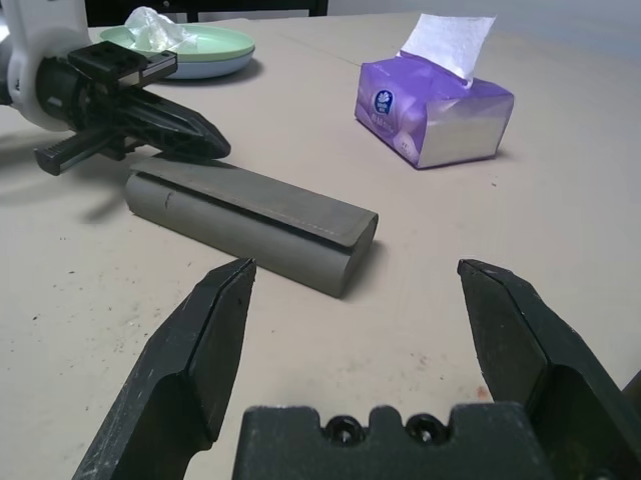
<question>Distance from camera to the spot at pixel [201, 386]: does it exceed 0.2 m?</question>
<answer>Nope</answer>
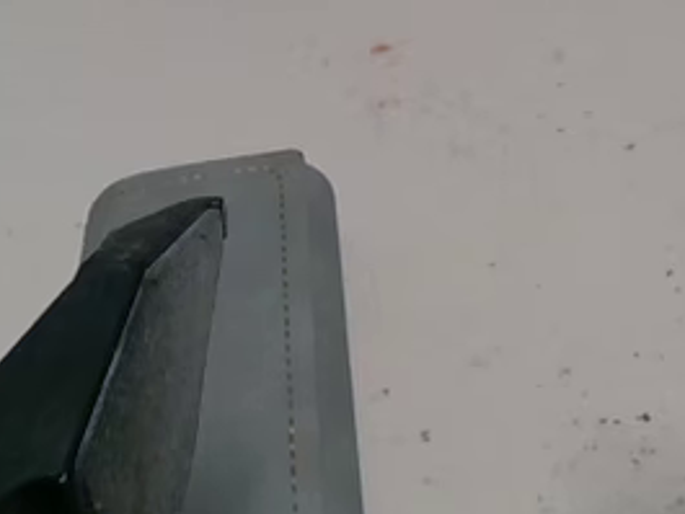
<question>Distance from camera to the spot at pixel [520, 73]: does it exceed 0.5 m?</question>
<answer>Nope</answer>
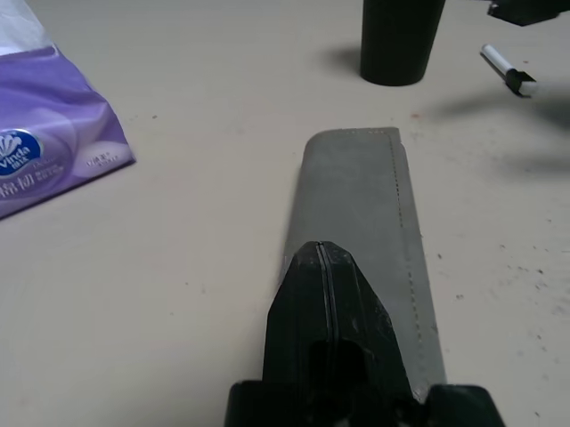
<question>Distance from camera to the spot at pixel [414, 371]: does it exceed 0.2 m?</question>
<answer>Nope</answer>
